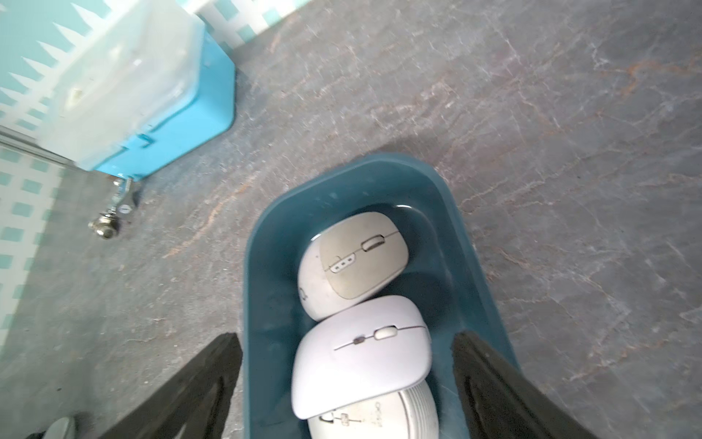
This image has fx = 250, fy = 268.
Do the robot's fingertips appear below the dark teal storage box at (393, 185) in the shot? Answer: yes
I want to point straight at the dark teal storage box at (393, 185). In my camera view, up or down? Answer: up
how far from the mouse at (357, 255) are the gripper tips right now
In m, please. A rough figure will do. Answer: approximately 0.10 m
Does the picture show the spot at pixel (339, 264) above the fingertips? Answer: yes
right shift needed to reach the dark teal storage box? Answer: yes
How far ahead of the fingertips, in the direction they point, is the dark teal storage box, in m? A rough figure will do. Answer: approximately 0.12 m
